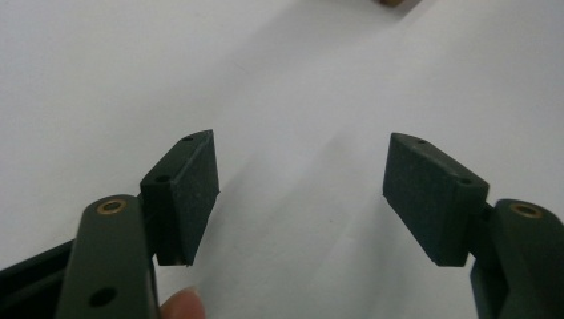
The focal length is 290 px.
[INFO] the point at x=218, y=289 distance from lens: 10.4 centimeters
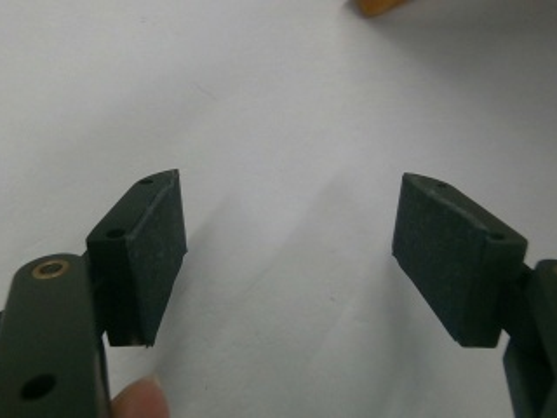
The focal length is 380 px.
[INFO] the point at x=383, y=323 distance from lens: 11.2 centimeters
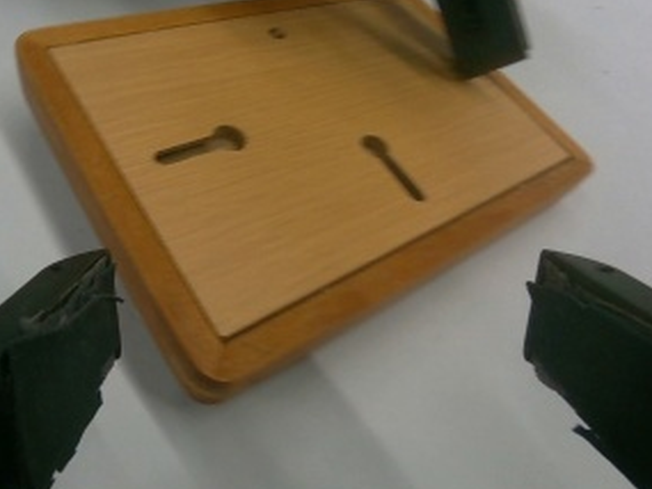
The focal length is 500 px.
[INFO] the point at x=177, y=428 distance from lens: 12.6 centimeters
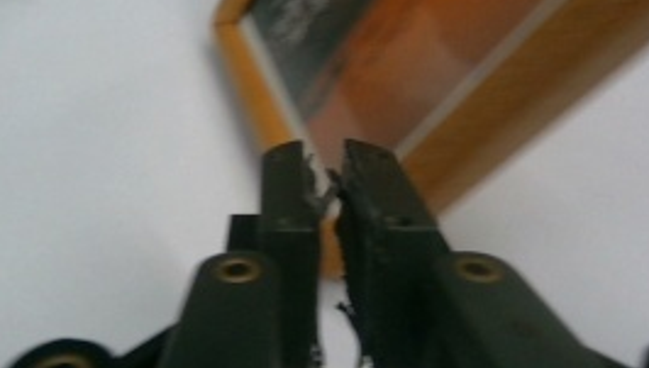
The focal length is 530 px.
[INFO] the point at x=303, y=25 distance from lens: 17.7 centimeters
